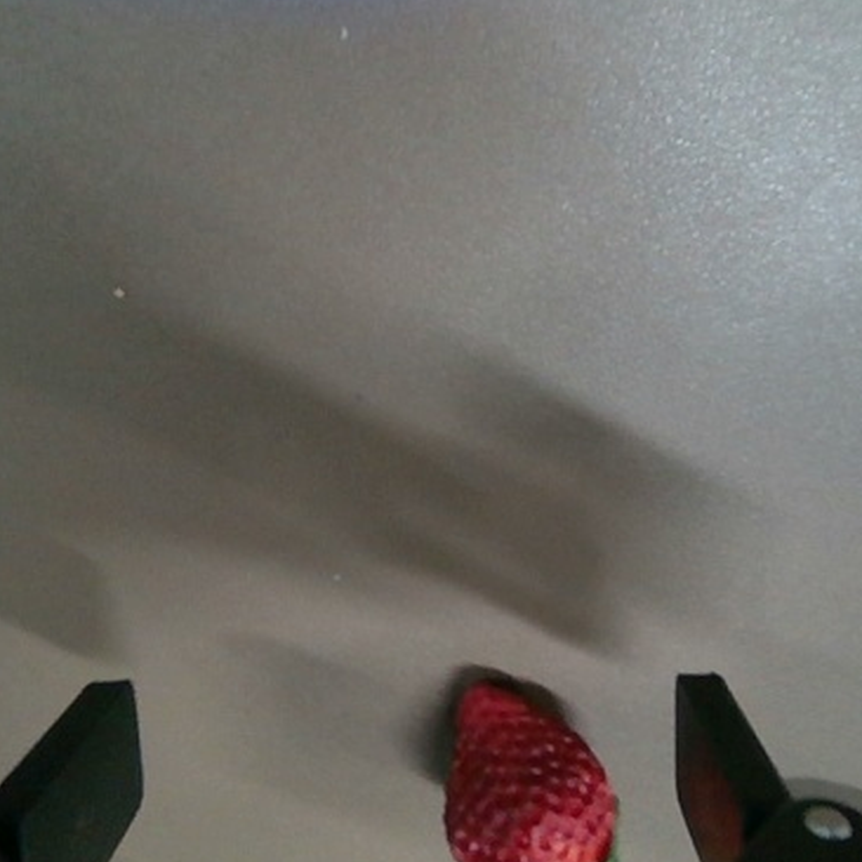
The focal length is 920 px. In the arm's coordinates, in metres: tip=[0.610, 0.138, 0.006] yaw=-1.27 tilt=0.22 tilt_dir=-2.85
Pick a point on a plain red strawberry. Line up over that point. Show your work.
Plain red strawberry: pixel (528, 813)
Where the gripper would land: (412, 660)
Gap right in the image ≈ 0.020 m
Gap up in the image ≈ -0.010 m
Image right, in the arm's axes = (cos(yaw), sin(yaw)) = (cos(-1.27), sin(-1.27)) = (0.296, -0.955)
Image up, in the arm's axes = (-sin(yaw), cos(yaw)) = (0.955, 0.296)
Move = gap right × image right + gap up × image up = 0.020 × (0.296, -0.955) + (-0.010) × (0.955, 0.296) = (-0.004, -0.022) m
New position = tip + move = (0.610, 0.138) + (-0.004, -0.022) = (0.606, 0.116) m
Length of the move = √((-0.004)² + (-0.022)²) = 0.022 m
Lined up before moving (within 0.02 m)? 0.022 ≥ 0.02, so no
